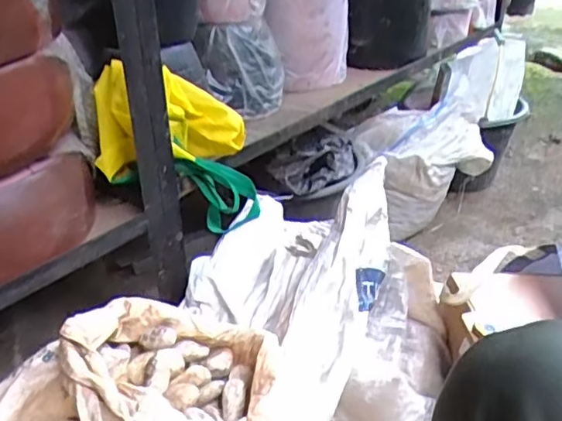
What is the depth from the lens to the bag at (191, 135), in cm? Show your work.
Opposite edges: (96, 111), (256, 191)
Physical size across the view ≈ 24.9 cm
Apparent size = √((256 - 96)² + (191 - 111)²) = 179 px
Focal length ≈ 590 px
Depth = focal length · physical size / apparent size = 590 · 24.9 / 179 = 82.1 cm
